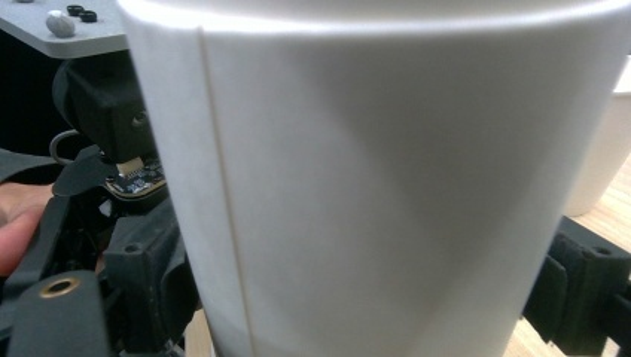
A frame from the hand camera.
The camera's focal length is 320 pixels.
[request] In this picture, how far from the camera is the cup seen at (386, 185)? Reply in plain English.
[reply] Measured from the camera, the cup seen at (386, 185) is 4.5 cm away.
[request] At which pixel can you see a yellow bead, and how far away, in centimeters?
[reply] I don't see the yellow bead anywhere in the frame.
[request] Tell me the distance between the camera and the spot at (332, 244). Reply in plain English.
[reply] From where the picture was taken, the spot at (332, 244) is about 5.0 cm away.
